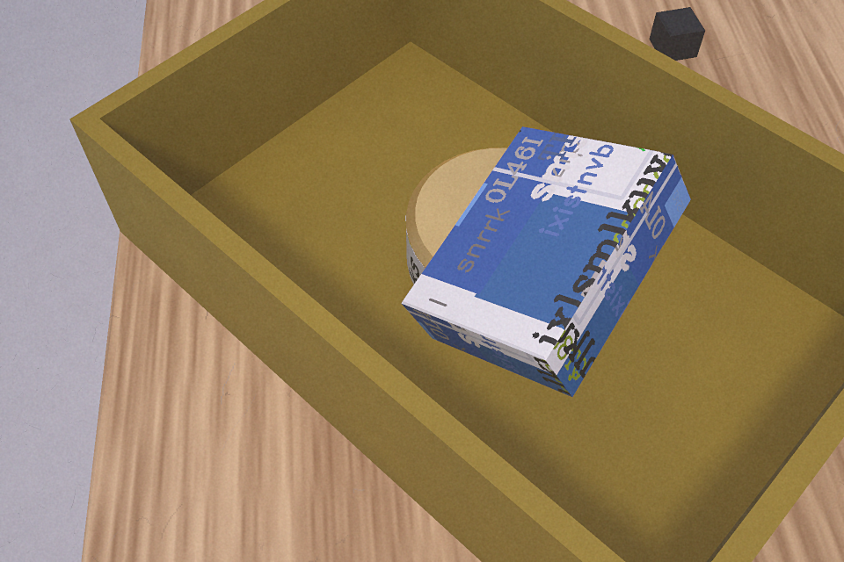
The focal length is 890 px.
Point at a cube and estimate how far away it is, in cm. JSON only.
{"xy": [677, 33], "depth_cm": 47.9}
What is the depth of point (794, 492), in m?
0.274
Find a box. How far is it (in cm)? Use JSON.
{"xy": [549, 254], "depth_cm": 31.7}
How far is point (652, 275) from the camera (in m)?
0.409
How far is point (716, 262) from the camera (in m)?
0.412
